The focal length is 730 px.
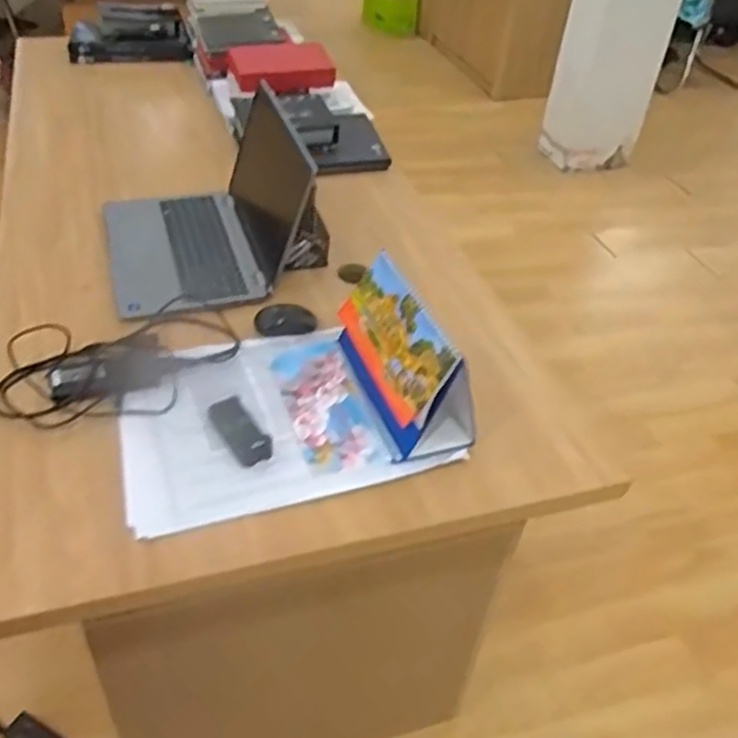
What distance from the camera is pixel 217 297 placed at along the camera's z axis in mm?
1131

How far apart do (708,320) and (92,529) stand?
210.3 centimetres

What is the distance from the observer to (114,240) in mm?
1231

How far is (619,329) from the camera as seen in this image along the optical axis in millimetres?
2381

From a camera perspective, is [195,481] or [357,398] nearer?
[195,481]

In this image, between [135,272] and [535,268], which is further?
[535,268]

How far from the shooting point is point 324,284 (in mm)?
1237

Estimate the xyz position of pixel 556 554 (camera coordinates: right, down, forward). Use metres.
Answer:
(0.417, 0.414, 1.659)

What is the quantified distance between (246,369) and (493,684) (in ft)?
2.842

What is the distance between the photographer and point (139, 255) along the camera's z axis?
3.894ft

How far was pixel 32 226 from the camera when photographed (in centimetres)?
125.7

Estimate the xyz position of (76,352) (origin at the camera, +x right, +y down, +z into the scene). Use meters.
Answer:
(-0.414, -0.023, 1.028)

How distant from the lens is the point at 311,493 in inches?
34.95

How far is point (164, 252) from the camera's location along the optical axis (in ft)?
3.931

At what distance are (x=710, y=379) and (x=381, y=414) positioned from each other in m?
1.559

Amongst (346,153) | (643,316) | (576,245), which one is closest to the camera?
(346,153)

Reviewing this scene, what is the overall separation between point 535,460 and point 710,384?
4.700 feet

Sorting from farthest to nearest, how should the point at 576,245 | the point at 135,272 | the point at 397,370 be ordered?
the point at 576,245 → the point at 135,272 → the point at 397,370

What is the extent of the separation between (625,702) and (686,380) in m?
1.036

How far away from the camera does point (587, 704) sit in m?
1.467

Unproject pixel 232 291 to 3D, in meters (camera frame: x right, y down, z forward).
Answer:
(-0.214, -0.121, 1.145)

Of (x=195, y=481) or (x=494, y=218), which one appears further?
(x=494, y=218)

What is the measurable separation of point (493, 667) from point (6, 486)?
1.023 metres
